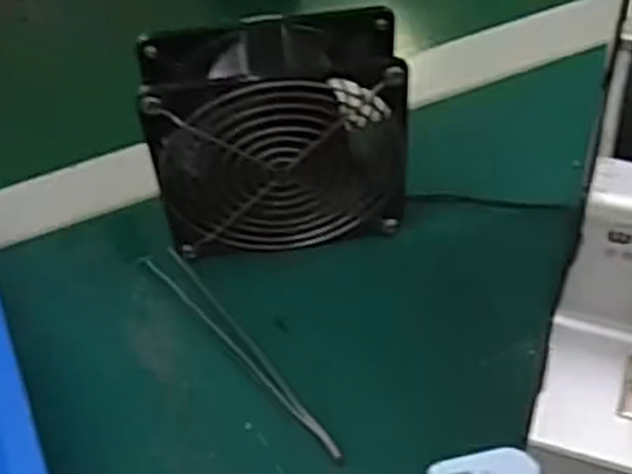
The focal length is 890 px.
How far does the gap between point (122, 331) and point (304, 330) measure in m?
0.088

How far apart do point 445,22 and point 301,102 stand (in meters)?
0.300

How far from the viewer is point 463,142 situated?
504 millimetres

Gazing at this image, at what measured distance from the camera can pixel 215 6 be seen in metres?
0.620

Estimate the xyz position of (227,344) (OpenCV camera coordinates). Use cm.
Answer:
(-4.3, 5.2, 43.7)

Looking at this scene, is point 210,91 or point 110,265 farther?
point 110,265

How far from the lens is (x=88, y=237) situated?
47.0cm

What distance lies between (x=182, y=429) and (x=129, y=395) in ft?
0.094

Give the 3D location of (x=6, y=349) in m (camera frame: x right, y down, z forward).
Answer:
(-0.139, 0.051, 0.401)

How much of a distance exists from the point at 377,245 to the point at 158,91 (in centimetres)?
14.9

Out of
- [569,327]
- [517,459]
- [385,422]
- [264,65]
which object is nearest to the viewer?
[517,459]

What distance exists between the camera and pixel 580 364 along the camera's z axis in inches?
12.97

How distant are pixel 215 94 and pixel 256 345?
12.8 centimetres

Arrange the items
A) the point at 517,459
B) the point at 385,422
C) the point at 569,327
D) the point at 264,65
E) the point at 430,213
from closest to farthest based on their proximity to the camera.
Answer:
1. the point at 517,459
2. the point at 569,327
3. the point at 264,65
4. the point at 385,422
5. the point at 430,213

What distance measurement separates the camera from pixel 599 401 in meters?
0.322

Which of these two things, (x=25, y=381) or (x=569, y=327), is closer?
(x=569, y=327)

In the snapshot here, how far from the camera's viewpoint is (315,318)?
449mm

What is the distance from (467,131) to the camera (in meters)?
0.504

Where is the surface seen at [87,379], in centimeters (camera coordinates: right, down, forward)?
(-10.3, 6.5, 40.3)

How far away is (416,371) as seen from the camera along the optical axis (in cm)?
43.0

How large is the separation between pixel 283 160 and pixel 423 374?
122 mm

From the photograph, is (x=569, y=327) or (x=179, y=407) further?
(x=179, y=407)

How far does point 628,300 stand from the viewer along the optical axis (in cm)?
33.8
